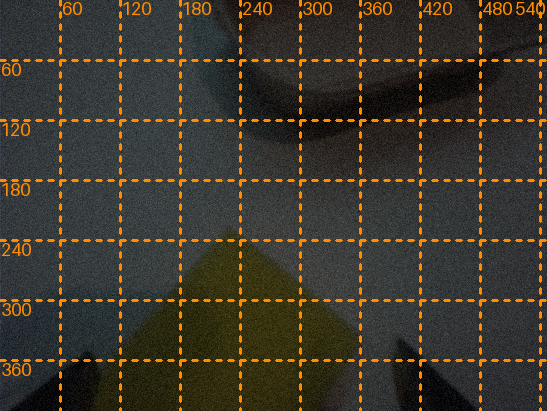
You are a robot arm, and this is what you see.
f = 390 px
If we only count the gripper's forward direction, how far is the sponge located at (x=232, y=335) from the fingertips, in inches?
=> Roughly 1.5 inches
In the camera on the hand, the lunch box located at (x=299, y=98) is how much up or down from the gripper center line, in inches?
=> 1.5 inches up
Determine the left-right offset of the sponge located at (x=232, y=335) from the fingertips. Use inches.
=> 0.4 inches to the left
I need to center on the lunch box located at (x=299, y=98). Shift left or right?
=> Right
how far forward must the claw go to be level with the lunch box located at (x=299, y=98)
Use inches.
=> Roughly 4.4 inches
